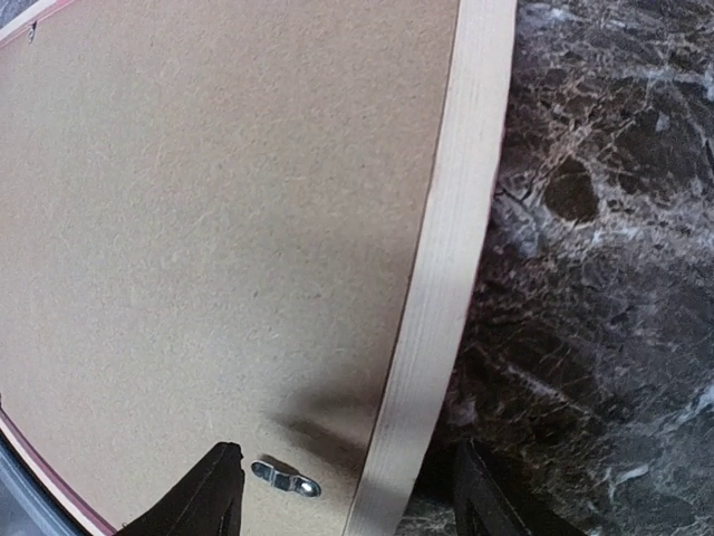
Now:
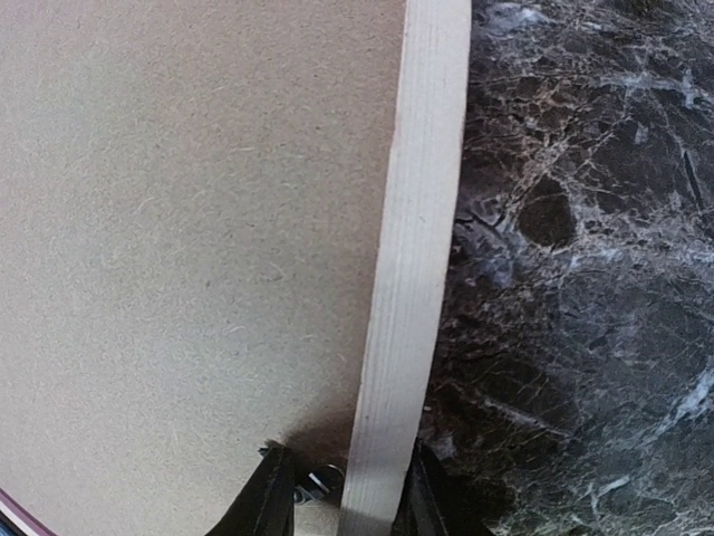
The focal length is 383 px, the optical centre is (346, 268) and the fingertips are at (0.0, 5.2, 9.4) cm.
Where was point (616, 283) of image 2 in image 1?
[637, 261]
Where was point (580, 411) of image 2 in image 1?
[600, 388]
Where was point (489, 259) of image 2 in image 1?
[516, 230]
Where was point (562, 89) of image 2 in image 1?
[587, 80]
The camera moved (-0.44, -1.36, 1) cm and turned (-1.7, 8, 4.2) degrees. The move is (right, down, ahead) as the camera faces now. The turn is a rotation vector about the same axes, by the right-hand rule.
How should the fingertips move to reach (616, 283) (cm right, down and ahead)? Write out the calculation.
Match in image 1: (637, 261)
Lens distortion: too large to triangulate
Depth by eye ≈ 8.3 cm
Right of the camera ≈ 7.0 cm
Down from the camera ≈ 0.4 cm
Offset = (right, down, depth) - fingertips = (7.0, 0.4, 8.3) - (0.0, 5.2, 9.4) = (7.0, -4.8, -1.1) cm
Between the fingers? no
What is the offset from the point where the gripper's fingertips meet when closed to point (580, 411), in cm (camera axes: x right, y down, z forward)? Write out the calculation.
Match in image 1: (600, 388)
Lens distortion: too large to triangulate
Depth by eye ≈ 8.8 cm
Right of the camera ≈ 6.5 cm
Down from the camera ≈ 4.0 cm
Offset = (right, down, depth) - fingertips = (6.5, 4.0, 8.8) - (0.0, 5.2, 9.4) = (6.5, -1.2, -0.6) cm
Between the fingers? no
